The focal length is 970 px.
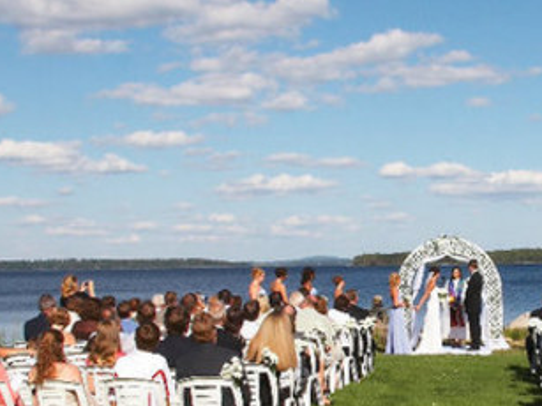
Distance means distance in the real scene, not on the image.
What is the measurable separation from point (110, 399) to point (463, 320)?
1515 cm

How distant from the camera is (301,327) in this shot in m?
12.4

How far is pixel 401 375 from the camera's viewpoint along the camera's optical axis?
15.0 meters

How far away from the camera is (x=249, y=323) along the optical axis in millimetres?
11632

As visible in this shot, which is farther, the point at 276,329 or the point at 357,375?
the point at 357,375

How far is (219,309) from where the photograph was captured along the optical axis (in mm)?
12222

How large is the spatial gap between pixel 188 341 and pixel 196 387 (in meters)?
0.88

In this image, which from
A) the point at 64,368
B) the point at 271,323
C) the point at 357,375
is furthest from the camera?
the point at 357,375

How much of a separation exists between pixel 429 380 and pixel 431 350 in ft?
20.6

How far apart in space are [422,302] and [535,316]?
543cm

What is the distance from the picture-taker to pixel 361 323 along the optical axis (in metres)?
15.0

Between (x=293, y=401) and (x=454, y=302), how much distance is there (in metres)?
12.8

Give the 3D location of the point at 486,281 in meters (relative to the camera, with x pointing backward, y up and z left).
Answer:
(-22.65, -1.86, -5.12)

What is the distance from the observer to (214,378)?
7.36 m

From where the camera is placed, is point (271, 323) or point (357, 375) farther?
point (357, 375)

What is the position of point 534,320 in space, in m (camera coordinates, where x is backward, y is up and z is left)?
(-14.67, -1.82, -4.09)

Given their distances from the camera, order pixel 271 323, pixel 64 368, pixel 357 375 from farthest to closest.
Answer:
pixel 357 375 > pixel 271 323 > pixel 64 368

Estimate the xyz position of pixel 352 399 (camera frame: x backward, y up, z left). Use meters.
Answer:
(-12.08, -2.49, -1.01)

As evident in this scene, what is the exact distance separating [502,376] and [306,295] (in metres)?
3.46

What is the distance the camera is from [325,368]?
40.2 ft

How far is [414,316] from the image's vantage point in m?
20.9

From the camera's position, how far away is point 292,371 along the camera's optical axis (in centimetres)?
929
